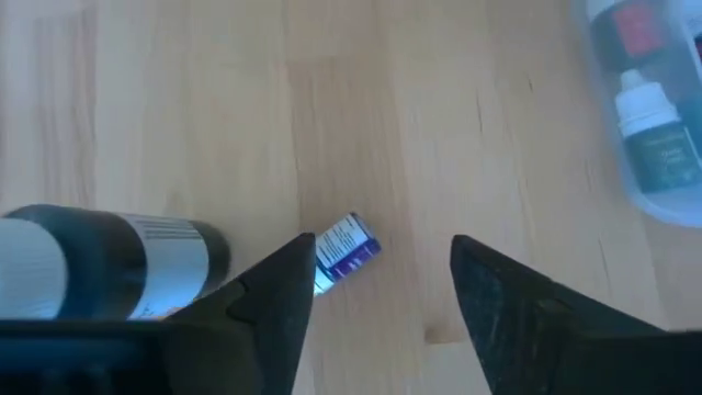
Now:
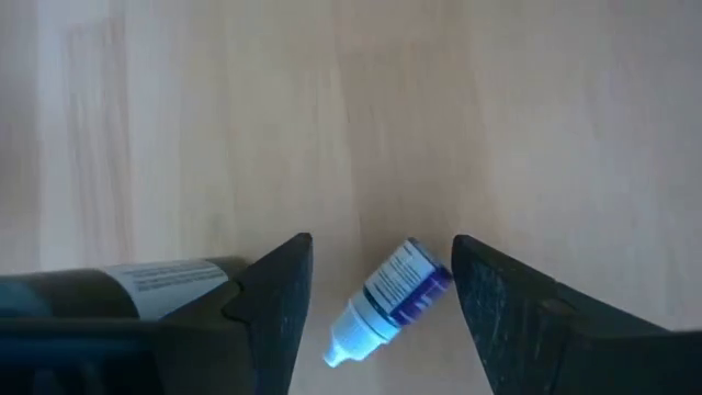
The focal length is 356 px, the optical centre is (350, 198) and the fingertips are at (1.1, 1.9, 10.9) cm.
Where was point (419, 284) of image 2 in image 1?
[354, 249]
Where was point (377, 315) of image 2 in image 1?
[319, 270]
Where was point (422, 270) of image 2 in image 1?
[358, 238]
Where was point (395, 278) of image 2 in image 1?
[336, 242]
